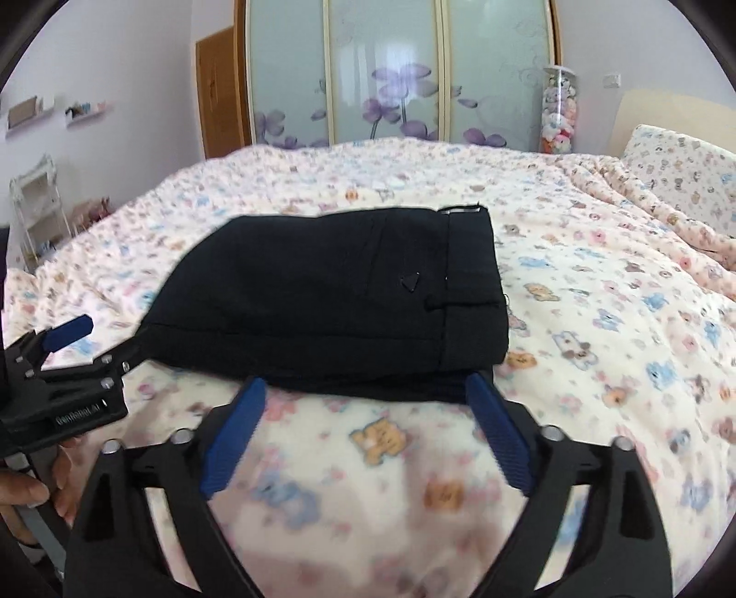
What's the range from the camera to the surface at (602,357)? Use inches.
Close to 7.0 inches.
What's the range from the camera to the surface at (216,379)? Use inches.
Close to 7.6 inches.
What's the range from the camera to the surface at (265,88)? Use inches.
Close to 69.3 inches.
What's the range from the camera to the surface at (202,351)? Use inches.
Close to 7.4 inches.
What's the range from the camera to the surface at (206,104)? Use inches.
Close to 91.0 inches.
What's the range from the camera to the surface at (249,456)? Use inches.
Close to 5.5 inches.
